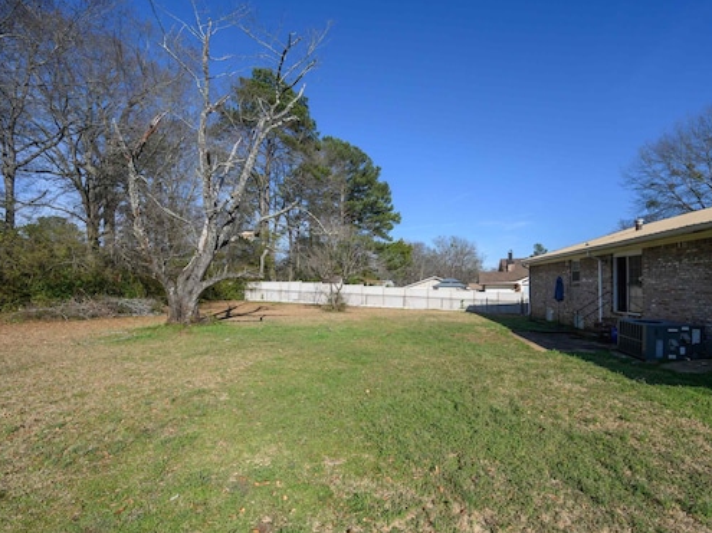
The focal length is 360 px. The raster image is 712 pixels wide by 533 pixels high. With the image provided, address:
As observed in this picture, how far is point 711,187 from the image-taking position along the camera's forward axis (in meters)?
20.3

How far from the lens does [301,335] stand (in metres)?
10.2

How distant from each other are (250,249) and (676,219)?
77.6ft

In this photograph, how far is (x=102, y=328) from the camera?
11.5 meters

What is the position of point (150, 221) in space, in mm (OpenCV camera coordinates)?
(-8824, -1891, 16785)

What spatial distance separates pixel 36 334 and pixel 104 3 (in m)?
10.3

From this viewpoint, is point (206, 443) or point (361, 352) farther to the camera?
point (361, 352)

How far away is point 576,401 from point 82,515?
16.2 ft

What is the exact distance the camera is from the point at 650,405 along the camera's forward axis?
4.07 metres

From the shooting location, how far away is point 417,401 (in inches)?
177

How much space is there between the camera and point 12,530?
2386mm

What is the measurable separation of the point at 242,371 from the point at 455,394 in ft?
11.5

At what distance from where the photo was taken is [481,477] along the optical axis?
2.72m

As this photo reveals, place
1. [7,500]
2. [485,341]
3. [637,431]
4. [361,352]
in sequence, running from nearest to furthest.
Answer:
1. [7,500]
2. [637,431]
3. [361,352]
4. [485,341]

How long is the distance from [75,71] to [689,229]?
20761 mm

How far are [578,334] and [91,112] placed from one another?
20.5 meters

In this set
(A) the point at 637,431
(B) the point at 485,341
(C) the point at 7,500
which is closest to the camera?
(C) the point at 7,500

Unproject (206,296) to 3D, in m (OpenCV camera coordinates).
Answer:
(-8.70, 1.85, 22.39)

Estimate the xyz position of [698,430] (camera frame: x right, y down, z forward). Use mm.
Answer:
(3487, 1671, 3353)

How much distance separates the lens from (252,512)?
2.45m

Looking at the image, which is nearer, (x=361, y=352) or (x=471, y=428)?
(x=471, y=428)

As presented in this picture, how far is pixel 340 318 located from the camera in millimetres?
15498
